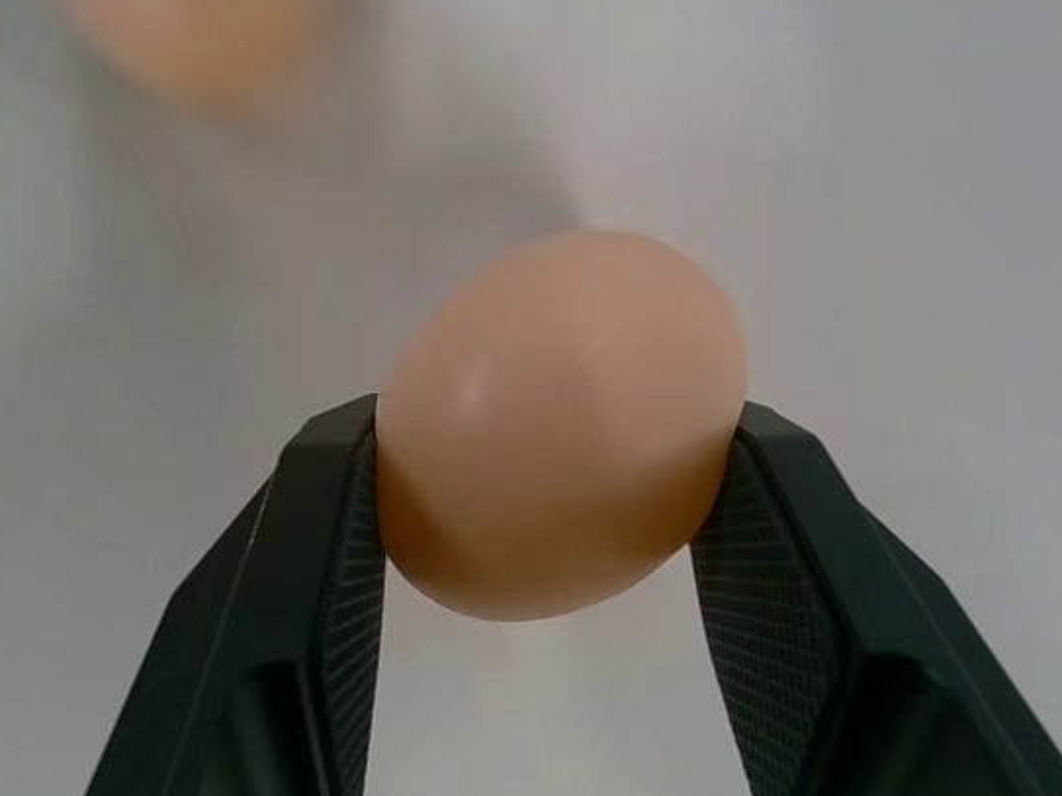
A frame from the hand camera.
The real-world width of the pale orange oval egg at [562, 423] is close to 3.7 cm.
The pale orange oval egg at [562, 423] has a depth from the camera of 7.4 cm.
